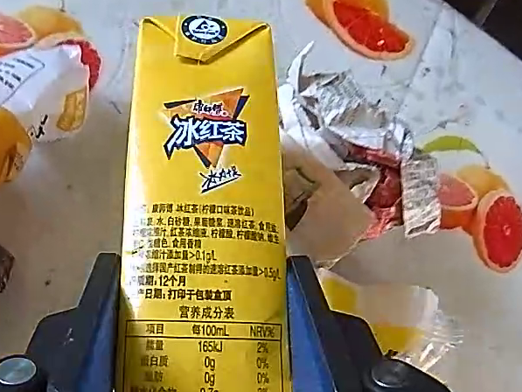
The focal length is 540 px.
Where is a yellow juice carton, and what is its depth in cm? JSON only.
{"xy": [202, 390], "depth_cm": 9.3}
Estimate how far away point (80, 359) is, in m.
0.08
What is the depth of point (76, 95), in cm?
20.8
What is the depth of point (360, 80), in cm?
26.8
